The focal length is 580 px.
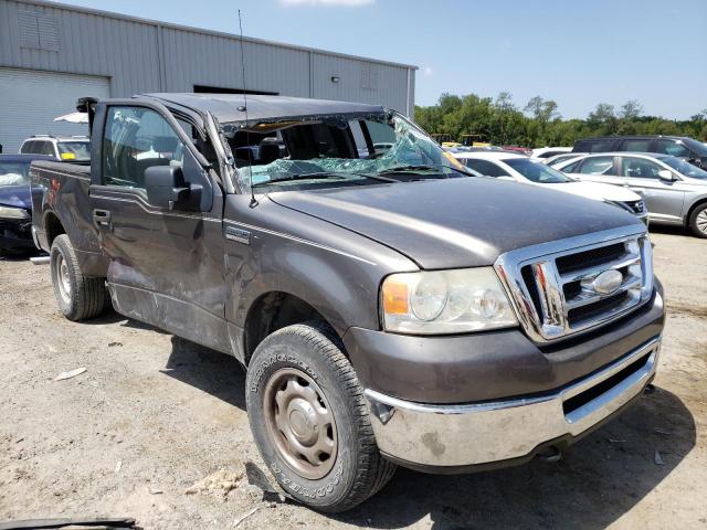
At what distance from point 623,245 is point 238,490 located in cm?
222

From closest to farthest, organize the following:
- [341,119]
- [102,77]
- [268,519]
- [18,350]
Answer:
[268,519], [341,119], [18,350], [102,77]

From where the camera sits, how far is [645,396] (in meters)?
3.91

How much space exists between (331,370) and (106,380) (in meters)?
2.49

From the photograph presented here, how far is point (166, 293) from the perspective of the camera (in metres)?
3.62

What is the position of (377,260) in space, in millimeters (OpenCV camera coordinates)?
(94, -20, 2316)

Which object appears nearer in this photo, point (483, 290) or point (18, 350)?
point (483, 290)

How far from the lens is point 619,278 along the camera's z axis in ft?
8.63

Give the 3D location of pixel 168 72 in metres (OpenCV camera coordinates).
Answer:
(-6.77, -7.05, 21.39)

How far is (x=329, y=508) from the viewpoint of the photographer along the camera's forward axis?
261 centimetres

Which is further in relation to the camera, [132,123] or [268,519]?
[132,123]

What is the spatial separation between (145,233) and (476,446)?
248cm

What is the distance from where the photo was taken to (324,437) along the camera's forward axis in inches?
102

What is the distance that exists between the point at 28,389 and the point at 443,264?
328 cm

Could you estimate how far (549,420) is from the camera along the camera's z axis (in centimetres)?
225

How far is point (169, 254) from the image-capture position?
11.5 feet

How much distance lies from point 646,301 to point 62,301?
4988mm

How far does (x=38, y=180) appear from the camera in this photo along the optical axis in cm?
548

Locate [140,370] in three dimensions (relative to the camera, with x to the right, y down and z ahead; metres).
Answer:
(-1.60, 0.79, 4.39)

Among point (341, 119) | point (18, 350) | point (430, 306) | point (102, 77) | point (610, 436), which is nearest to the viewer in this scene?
point (430, 306)

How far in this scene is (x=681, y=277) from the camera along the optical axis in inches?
299

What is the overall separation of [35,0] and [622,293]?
20.6 metres

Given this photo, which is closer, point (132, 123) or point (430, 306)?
point (430, 306)
